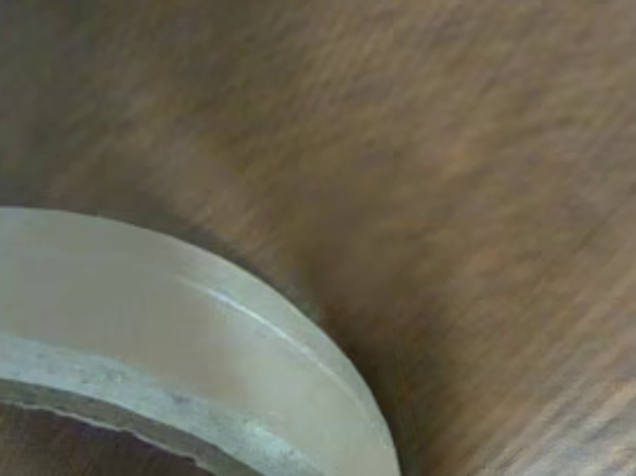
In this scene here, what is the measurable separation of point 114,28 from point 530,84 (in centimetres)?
4.8

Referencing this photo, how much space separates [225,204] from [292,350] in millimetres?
21

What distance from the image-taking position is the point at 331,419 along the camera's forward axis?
0.258 ft

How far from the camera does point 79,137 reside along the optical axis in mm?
97

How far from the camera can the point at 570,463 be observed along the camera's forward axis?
8.9cm

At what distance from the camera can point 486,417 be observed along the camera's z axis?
0.091m

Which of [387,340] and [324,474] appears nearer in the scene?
[324,474]

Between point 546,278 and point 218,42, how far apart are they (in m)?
0.045

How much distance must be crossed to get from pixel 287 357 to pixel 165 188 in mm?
28

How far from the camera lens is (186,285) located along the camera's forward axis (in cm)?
8.2

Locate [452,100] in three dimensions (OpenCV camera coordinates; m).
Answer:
(0.014, -0.014, 0.078)

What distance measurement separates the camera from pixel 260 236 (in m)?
0.093

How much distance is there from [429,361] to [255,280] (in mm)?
23

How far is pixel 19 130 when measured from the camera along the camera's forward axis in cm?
10.1

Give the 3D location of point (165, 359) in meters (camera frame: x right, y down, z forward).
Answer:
(-0.014, 0.011, 0.070)

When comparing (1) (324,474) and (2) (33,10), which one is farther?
(2) (33,10)

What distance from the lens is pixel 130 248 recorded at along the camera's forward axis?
8.5 cm

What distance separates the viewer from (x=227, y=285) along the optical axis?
8.6 cm

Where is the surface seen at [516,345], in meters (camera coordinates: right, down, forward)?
(0.023, 0.013, 0.086)

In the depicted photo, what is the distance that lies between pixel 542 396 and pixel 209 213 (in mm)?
46
